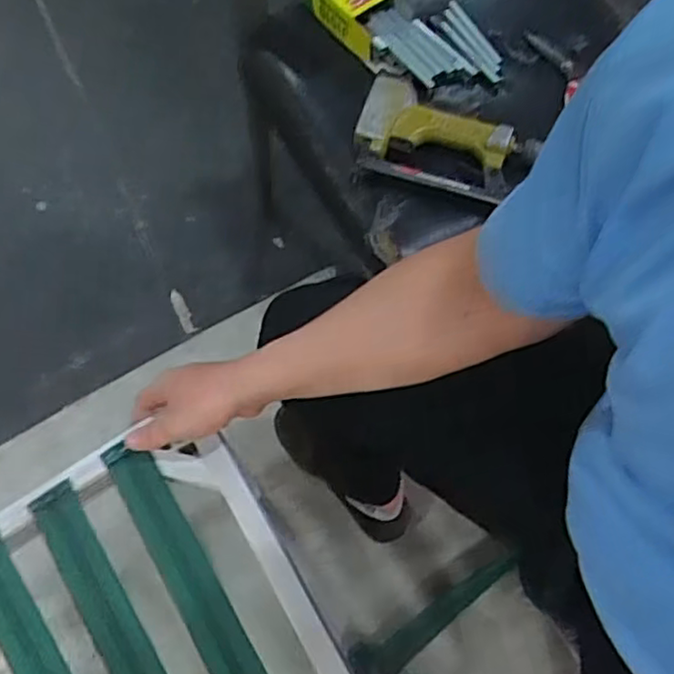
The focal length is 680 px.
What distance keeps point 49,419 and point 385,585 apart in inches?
24.33

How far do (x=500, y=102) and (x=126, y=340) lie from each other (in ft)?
2.442

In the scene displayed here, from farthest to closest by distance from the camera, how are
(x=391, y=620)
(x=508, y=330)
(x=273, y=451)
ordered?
(x=273, y=451) → (x=391, y=620) → (x=508, y=330)

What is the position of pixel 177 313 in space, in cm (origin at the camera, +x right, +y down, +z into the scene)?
(-28.6, -4.2, 121.4)

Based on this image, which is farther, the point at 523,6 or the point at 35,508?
the point at 523,6

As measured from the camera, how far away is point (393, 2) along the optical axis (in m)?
0.801

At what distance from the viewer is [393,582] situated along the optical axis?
1.014 metres

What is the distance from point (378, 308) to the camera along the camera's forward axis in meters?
0.550

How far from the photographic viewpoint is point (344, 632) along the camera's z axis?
3.200 ft

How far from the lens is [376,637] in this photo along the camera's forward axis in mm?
974

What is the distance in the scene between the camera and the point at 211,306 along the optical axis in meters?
1.217

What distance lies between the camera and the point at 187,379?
63.4 centimetres

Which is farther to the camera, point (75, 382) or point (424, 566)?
point (75, 382)

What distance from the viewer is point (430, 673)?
96.6 cm

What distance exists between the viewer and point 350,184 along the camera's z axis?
0.759 metres

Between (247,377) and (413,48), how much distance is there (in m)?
0.459

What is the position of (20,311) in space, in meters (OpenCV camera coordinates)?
(-0.579, -0.047, 1.240)

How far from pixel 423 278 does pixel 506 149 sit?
0.273 m

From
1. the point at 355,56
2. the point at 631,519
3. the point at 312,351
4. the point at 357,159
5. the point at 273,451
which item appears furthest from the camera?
the point at 273,451

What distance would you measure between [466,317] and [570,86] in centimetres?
41.9

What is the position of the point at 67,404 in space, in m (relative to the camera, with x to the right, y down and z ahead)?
(-0.456, 0.115, 1.150)

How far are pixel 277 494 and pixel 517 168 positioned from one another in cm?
62.8

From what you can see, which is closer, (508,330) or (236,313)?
(508,330)
